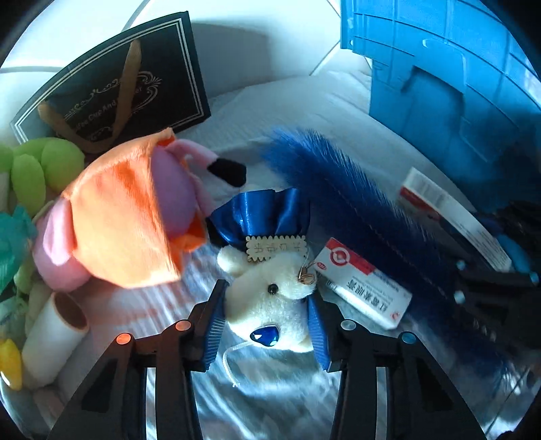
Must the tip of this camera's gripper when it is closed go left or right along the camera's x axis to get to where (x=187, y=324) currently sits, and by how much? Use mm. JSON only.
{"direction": "left", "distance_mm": 32}

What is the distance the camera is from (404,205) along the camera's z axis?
0.467ft

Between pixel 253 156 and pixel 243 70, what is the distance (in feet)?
0.932

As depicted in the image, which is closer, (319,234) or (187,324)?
(187,324)

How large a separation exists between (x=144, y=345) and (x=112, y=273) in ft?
0.221

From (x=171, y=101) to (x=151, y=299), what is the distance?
0.796ft

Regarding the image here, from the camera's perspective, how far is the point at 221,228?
0.417ft

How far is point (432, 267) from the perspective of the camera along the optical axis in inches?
4.31

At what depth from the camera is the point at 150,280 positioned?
4.23 inches

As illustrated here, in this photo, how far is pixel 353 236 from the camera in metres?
0.138

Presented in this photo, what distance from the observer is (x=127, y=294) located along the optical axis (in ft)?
0.448

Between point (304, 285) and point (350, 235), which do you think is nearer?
point (304, 285)

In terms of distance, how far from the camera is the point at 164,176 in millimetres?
109

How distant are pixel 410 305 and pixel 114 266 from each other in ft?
0.648

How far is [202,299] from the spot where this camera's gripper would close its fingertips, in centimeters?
4.6

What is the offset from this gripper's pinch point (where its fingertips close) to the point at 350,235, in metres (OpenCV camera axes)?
(0.060, -0.032, 0.009)

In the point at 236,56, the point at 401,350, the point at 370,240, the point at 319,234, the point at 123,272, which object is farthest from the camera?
the point at 236,56

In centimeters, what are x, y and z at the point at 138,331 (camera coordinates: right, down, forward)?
(-9.6, 7.5, 12.1)

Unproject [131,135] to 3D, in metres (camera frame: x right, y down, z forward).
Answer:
(-0.180, -0.127, 0.213)

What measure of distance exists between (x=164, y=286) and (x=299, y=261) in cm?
10.4

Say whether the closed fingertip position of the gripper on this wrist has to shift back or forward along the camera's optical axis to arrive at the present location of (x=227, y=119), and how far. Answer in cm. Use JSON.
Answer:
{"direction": "forward", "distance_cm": 13.5}

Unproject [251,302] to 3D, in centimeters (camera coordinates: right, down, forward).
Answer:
(-0.7, 3.3, 9.4)

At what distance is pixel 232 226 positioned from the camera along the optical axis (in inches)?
5.02

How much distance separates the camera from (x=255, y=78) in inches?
14.34

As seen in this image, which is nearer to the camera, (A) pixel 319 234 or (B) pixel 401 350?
(B) pixel 401 350

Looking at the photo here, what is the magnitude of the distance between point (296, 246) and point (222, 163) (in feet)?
0.243

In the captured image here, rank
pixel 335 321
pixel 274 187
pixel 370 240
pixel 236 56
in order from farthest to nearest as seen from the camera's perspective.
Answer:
pixel 236 56, pixel 274 187, pixel 370 240, pixel 335 321
